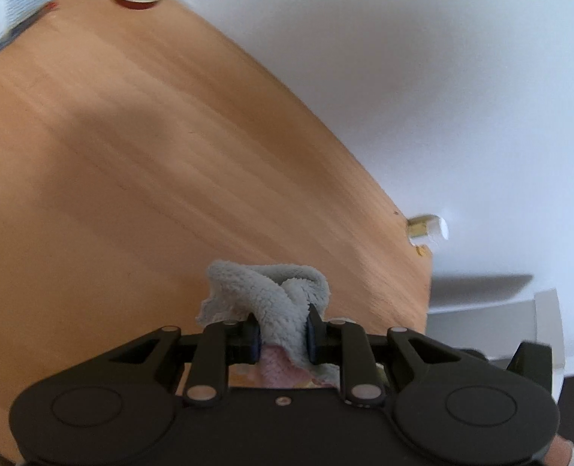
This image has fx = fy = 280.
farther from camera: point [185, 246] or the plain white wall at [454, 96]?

plain white wall at [454, 96]

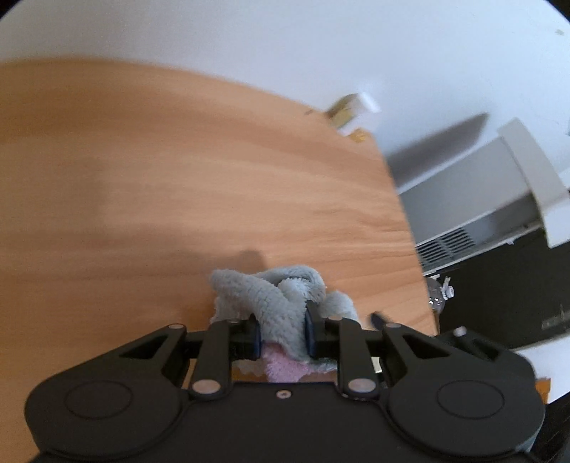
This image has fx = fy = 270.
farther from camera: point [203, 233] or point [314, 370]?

point [203, 233]

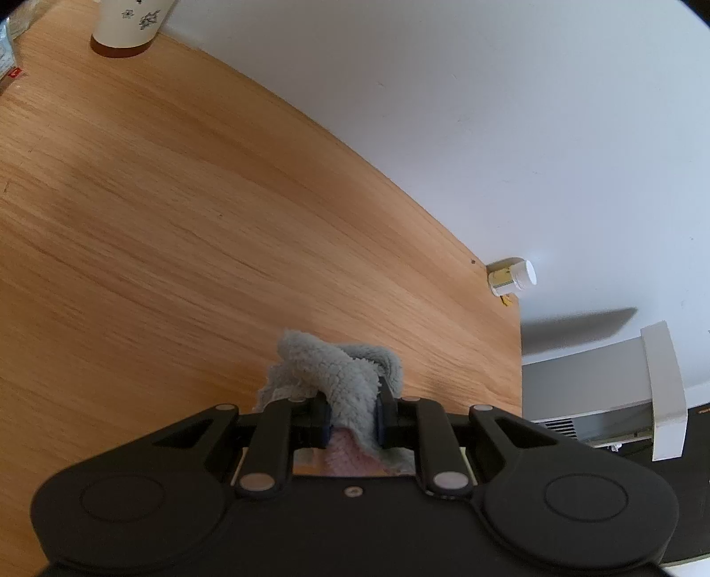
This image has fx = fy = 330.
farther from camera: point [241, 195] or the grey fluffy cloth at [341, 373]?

point [241, 195]

